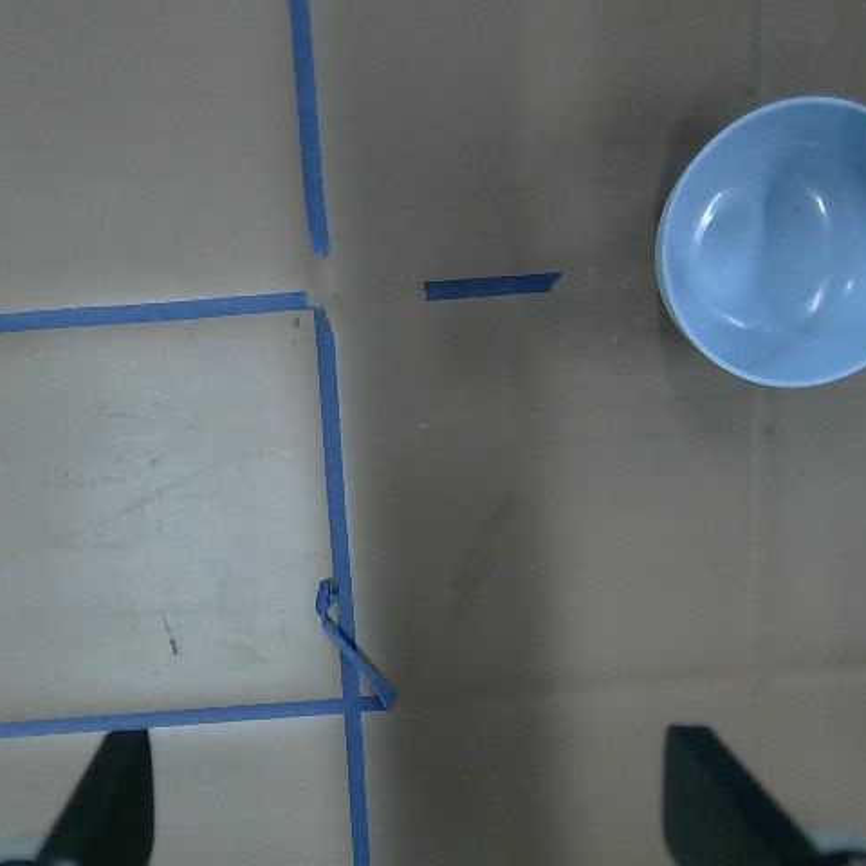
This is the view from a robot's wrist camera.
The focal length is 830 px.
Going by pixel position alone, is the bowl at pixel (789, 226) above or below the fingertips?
above
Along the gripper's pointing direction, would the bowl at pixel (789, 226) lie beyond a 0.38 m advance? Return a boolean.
false
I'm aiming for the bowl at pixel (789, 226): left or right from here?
right
